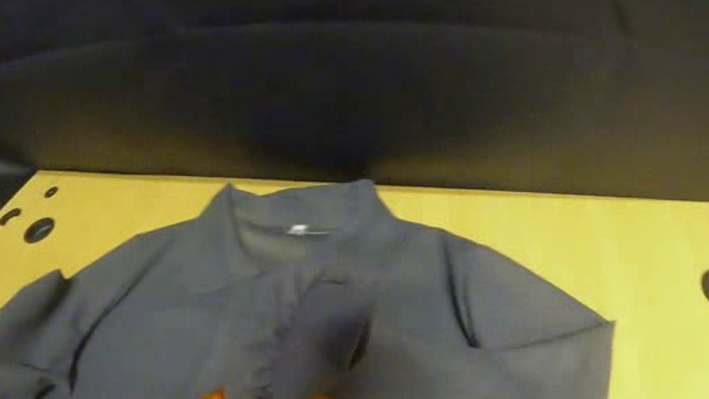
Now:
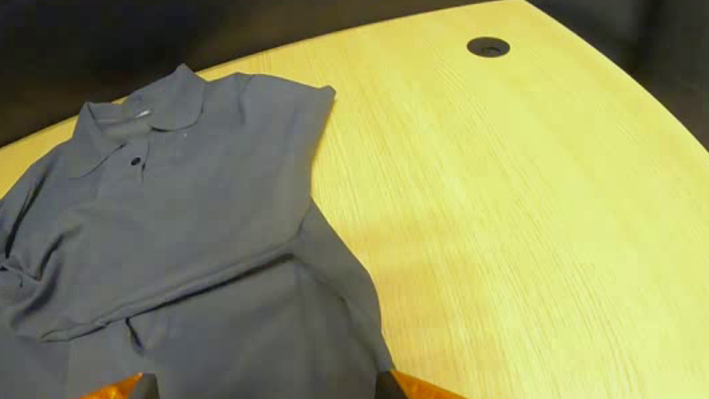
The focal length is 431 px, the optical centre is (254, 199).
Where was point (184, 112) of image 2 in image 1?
[366, 260]
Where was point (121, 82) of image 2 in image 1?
[276, 165]
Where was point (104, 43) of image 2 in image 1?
[283, 124]
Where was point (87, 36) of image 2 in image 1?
[264, 110]
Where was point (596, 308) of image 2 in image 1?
out of view
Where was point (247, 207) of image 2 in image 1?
out of view
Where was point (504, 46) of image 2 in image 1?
out of view
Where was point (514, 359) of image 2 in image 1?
out of view
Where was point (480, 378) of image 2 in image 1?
out of view
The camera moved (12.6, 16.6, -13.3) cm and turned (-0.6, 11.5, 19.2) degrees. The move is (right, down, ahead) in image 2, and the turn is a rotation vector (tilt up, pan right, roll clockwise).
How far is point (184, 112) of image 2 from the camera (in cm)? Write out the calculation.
Same point in image 1: (366, 260)
Lens distortion: too large to triangulate
Depth ≈ 54.6 cm
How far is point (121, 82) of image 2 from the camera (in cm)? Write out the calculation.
Same point in image 1: (276, 165)
Lens distortion: too large to triangulate
Depth ≈ 61.1 cm
